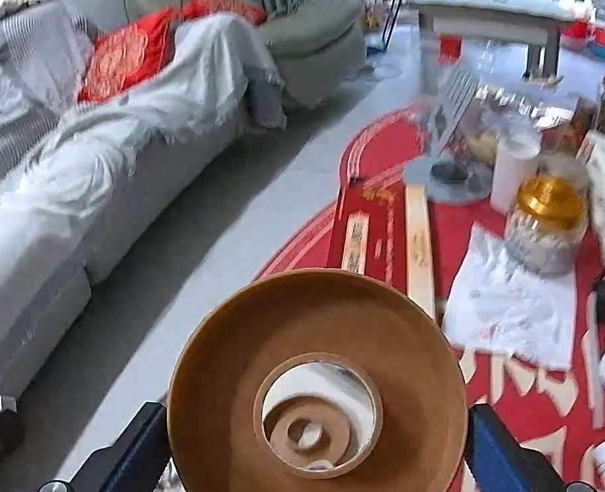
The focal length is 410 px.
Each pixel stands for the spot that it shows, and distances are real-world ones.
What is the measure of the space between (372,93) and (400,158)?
4.604 ft

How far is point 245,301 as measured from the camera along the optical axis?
11.3 cm

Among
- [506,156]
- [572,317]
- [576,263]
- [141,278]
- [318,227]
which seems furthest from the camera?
[141,278]

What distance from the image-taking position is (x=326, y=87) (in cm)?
183.1

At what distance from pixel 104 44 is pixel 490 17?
1.580 m

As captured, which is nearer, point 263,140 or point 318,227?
point 318,227

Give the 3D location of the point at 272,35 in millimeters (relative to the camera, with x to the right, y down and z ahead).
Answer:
(-129, -886, 1559)

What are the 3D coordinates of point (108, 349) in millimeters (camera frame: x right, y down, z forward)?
(-539, 271, 1022)

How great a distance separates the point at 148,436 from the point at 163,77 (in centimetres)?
132.2

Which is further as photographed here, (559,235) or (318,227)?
(318,227)

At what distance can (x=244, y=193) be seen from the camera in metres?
1.478

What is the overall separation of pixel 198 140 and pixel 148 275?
1.517 ft

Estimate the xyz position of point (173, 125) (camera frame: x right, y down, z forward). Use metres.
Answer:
(-0.377, -0.359, 1.133)

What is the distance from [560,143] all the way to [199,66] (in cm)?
111.8

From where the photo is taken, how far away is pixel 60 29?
1.297 meters

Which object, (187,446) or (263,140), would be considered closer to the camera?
(187,446)

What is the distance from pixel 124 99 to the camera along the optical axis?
1132mm

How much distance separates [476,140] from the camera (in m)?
0.651

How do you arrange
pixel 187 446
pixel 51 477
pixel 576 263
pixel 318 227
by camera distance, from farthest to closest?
1. pixel 51 477
2. pixel 318 227
3. pixel 576 263
4. pixel 187 446

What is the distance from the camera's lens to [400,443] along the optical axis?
3.94 inches

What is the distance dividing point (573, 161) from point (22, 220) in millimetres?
1077

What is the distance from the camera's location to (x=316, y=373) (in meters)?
0.395

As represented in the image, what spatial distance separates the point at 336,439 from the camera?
33.1 centimetres
